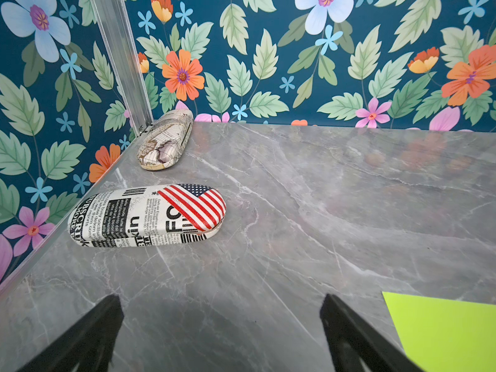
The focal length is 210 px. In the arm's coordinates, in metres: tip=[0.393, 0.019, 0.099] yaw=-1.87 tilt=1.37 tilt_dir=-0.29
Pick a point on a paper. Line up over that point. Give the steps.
Paper: at (456, 336)
Spot straight below the gripper: (229, 366)
Error right in the image ~ 0.175 m
Error up in the image ~ 0.015 m
Image right, in the arm's axes = (cos(yaw), sin(yaw)) = (cos(-1.87), sin(-1.87)) = (-0.295, -0.956)
Image up, in the arm's axes = (-sin(yaw), cos(yaw)) = (0.956, -0.295)
Move = error right * image right + error up * image up = 0.175 * (-0.295, -0.956) + 0.015 * (0.956, -0.295) = (-0.037, -0.172) m
Target = tip + move = (0.393, 0.019) + (-0.037, -0.172) = (0.356, -0.153) m
Distance to move = sqrt((-0.037)**2 + (-0.172)**2) = 0.176 m
Lined up already (within 0.02 m)? 0.176 >= 0.02, so no
